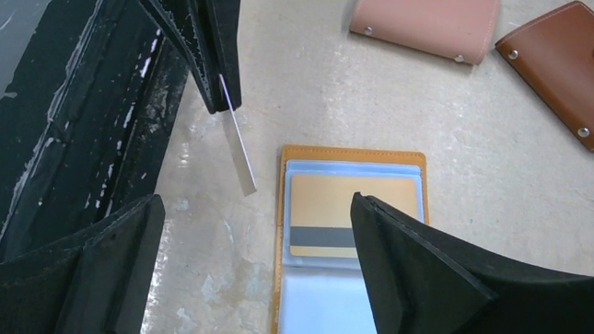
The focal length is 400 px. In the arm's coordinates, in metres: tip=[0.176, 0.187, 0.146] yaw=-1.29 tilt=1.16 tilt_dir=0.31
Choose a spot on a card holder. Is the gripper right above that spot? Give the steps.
Card holder: at (578, 62)
Spot straight below the gripper: (270, 254)
Offset right in the picture ~ 0.232 m
Offset up in the picture ~ 0.128 m
Picture right, in the arm's axes = (cos(yaw), sin(yaw)) = (cos(-1.29), sin(-1.29)) = (0.277, -0.961)
Picture up, in the arm's axes = (-sin(yaw), cos(yaw)) = (0.961, 0.277)
Move = offset right * picture right + offset up * picture up = 0.232 * (0.277, -0.961) + 0.128 * (0.961, 0.277) = (0.187, -0.187) m
Goal = tip + move = (0.176, 0.187) + (0.187, -0.187) = (0.363, 0.000) m
Distance to move = sqrt(0.187**2 + (-0.187)**2) = 0.264 m
Lined up (within 0.02 m)? 0.264 >= 0.02, so no
